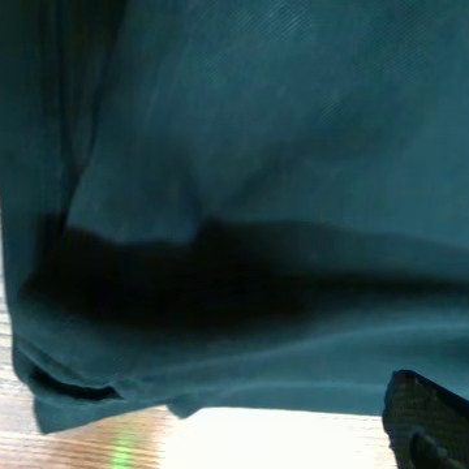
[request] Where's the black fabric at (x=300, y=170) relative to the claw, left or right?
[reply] right
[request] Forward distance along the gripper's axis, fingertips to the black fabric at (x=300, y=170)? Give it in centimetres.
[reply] 5.3 cm
